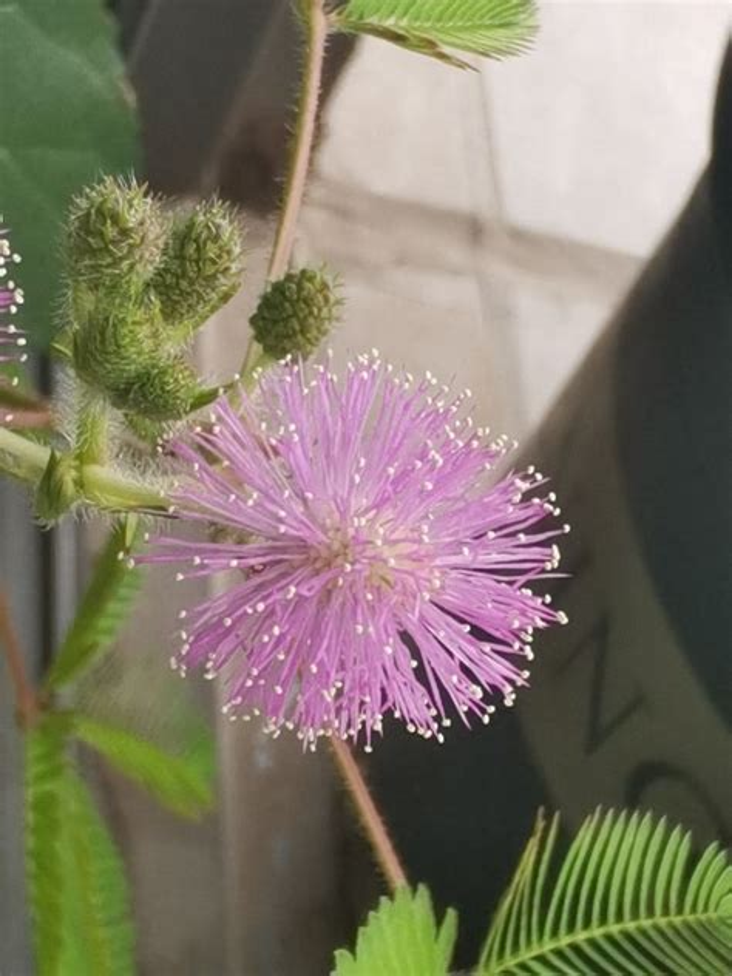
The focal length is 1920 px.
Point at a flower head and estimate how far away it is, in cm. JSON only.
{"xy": [360, 555], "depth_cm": 10.1}
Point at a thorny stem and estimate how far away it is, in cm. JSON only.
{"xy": [369, 816], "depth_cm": 12.2}
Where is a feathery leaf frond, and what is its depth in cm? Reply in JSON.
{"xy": [98, 610], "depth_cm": 12.1}
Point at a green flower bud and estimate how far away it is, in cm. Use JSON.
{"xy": [198, 267], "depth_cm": 9.9}
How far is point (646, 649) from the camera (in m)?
0.133
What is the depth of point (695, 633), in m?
0.127
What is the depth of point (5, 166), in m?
0.138
